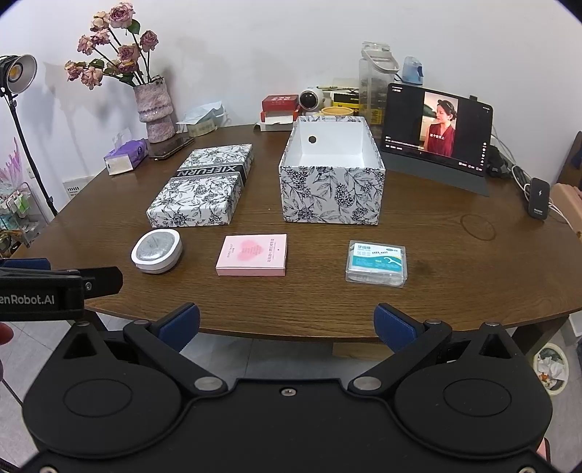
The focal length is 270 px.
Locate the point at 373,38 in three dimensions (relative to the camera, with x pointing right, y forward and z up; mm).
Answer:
(274, 652, 633)

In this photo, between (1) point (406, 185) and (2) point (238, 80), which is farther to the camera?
(2) point (238, 80)

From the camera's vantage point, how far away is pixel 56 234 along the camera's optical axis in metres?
0.496

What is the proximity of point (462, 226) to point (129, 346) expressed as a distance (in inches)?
19.28

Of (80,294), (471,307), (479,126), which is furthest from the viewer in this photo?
(479,126)

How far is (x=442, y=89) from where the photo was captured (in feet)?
2.335

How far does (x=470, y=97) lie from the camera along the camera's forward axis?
27.11 inches

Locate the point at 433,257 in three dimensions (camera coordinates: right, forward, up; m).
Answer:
(0.216, 0.358, -0.027)

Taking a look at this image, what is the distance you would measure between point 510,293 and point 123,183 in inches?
34.64

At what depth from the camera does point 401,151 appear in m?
0.613

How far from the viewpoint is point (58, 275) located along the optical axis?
8.5cm

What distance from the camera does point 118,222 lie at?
0.495 metres

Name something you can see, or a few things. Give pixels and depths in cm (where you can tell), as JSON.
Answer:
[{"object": "floral open box", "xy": [332, 193], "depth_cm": 39.1}, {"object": "black charger", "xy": [538, 198]}, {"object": "pink card box", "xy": [252, 255], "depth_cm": 36.6}, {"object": "clear floss-pick box", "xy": [375, 263]}, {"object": "white rounded case", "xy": [157, 251], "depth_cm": 36.6}]

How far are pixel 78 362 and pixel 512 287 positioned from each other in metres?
0.462

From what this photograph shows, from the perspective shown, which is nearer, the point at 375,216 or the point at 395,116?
the point at 375,216

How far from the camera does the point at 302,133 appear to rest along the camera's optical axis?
0.600 m

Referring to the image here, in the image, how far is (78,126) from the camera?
3.085 feet

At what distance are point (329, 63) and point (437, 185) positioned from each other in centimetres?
53.8
